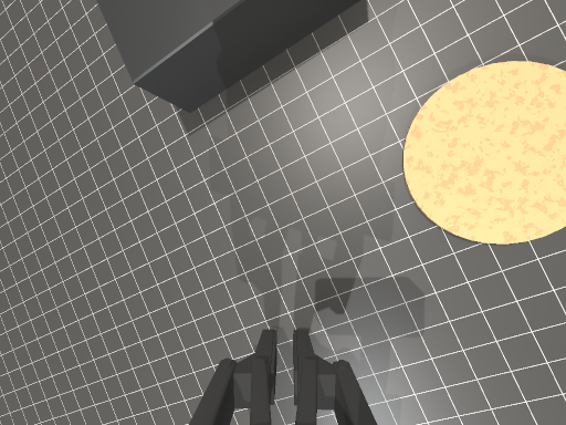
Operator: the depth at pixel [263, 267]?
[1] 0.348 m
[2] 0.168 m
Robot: 2
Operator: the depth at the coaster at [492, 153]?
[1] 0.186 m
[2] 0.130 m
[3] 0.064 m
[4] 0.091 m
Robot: 2
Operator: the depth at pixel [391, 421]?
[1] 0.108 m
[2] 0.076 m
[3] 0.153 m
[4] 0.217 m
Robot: 3
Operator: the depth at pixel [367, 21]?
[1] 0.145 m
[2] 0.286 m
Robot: 1
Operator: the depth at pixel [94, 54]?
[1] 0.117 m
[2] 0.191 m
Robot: 2
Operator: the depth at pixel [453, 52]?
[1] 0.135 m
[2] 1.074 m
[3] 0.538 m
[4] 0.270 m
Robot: 1
